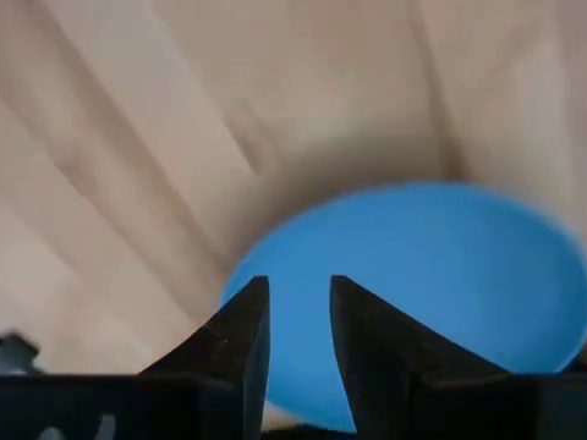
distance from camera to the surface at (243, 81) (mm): 176
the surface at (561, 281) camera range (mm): 207
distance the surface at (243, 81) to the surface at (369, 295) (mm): 121
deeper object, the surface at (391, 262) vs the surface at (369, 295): surface at (391, 262)
